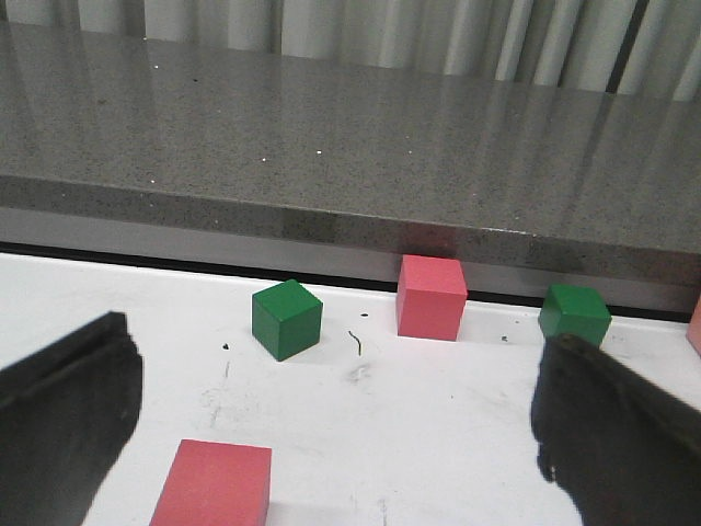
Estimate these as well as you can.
### In the real world, how wide is the red cube @ x=432, y=295? Tell me briefly.
The width of the red cube @ x=432, y=295 is 0.064 metres.

### how far away is the red cube @ x=432, y=295 from the camera in this shot
Use a full sentence.
The distance from the camera to the red cube @ x=432, y=295 comes out to 0.509 metres.

